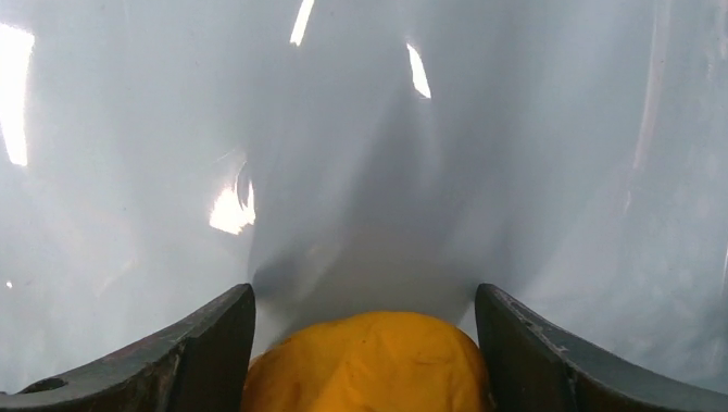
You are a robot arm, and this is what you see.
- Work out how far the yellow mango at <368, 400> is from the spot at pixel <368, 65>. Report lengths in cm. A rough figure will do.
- 8 centimeters
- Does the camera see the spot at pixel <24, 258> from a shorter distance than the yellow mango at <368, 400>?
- Nope
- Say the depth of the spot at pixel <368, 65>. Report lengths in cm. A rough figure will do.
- 12 centimeters
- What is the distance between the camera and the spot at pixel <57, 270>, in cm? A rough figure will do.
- 15 centimeters
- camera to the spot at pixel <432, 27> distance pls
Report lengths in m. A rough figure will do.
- 0.12 meters
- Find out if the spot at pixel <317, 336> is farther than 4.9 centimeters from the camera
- Yep
